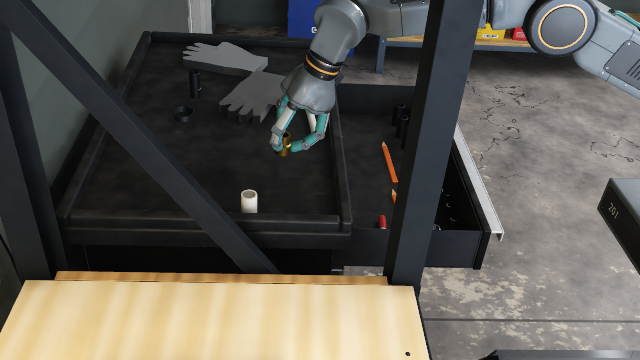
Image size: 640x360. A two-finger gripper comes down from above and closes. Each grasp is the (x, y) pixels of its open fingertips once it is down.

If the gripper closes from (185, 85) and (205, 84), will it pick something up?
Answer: Yes

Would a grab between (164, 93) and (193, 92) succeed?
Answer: No

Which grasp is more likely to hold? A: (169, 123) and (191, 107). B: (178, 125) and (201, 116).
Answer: A

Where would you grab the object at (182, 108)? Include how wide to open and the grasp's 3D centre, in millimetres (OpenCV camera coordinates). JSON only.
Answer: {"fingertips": [[166, 123], [200, 109]], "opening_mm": 87, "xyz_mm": [-288, -135, 1298]}

